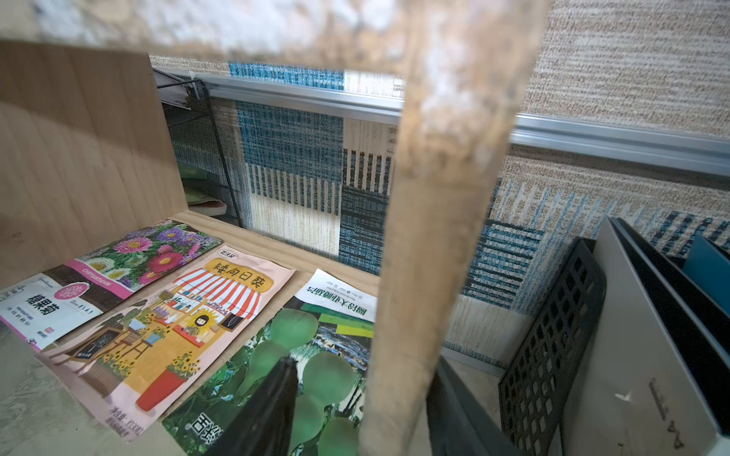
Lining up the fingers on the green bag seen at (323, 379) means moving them 30 mm to the left and 103 mm down.
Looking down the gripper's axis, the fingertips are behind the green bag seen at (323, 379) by 67 mm.
